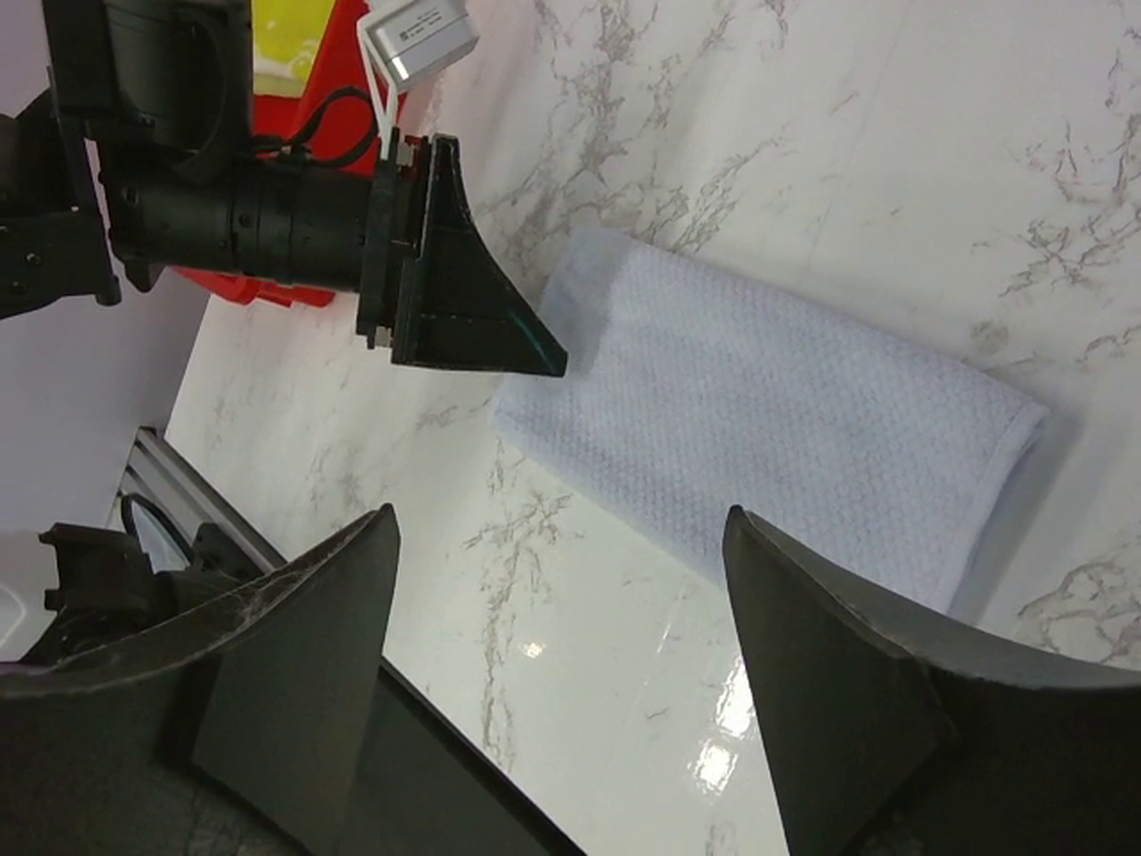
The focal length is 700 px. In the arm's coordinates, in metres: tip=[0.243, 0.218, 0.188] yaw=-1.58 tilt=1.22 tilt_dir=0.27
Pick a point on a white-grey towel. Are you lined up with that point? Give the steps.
White-grey towel: at (715, 391)
Going straight down, the gripper lands at: (826, 565)
Gap right in the image ≈ -0.041 m
Gap up in the image ≈ 0.082 m
Image right, in the arm's axes = (cos(yaw), sin(yaw)) = (cos(-1.58), sin(-1.58)) = (-0.009, -1.000)
Image up, in the arm's axes = (-sin(yaw), cos(yaw)) = (1.000, -0.009)
Move = gap right × image right + gap up × image up = -0.041 × (-0.009, -1.000) + 0.082 × (1.000, -0.009) = (0.082, 0.040) m
Goal = tip + move = (0.243, 0.218) + (0.082, 0.040) = (0.325, 0.258) m
Distance to move = √(0.082² + 0.040²) = 0.091 m
Lined up (within 0.02 m)? 0.091 ≥ 0.02, so no
